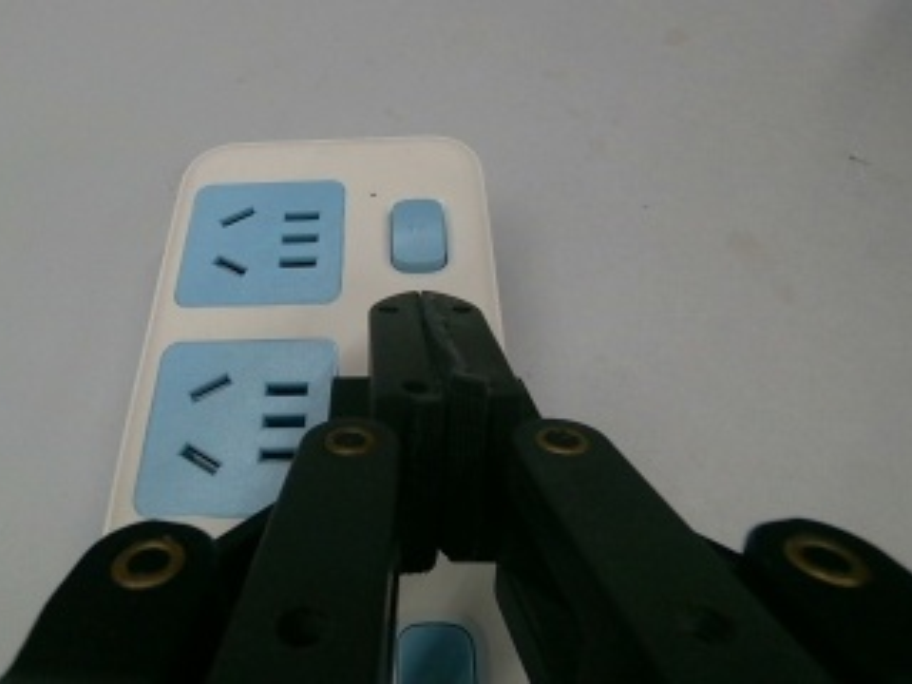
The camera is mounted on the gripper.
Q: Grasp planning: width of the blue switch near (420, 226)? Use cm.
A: Around 1.1 cm across.
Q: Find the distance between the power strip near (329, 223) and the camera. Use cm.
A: Close to 13.2 cm.
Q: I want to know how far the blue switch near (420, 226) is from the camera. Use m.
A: Maybe 0.128 m.
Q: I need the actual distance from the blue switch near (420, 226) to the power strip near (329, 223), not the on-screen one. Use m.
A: It comes to 0.020 m.
